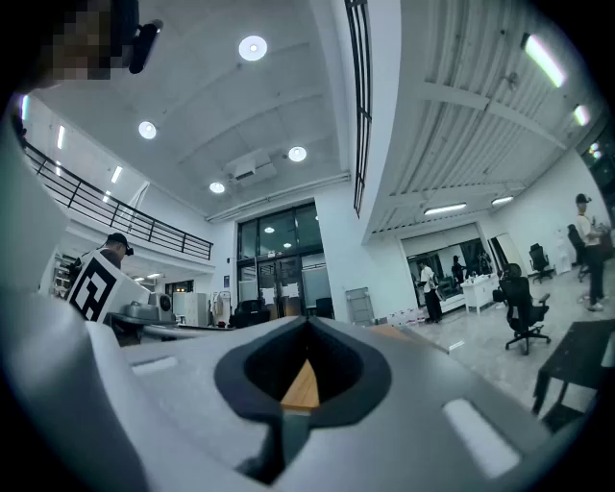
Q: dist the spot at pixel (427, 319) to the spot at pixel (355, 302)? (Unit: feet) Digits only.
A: 7.1
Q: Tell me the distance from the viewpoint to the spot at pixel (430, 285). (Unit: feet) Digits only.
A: 10.2
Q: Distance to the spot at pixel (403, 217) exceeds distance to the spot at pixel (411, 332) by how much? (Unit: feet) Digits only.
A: 2.6
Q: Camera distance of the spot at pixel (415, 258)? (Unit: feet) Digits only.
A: 13.0
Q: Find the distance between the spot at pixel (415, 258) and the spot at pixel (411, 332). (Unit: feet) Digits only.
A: 7.5
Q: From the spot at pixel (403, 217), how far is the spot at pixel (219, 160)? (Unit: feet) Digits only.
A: 21.2
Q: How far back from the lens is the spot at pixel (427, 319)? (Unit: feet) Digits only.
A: 10.2
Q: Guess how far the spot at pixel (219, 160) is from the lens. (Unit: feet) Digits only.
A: 14.7
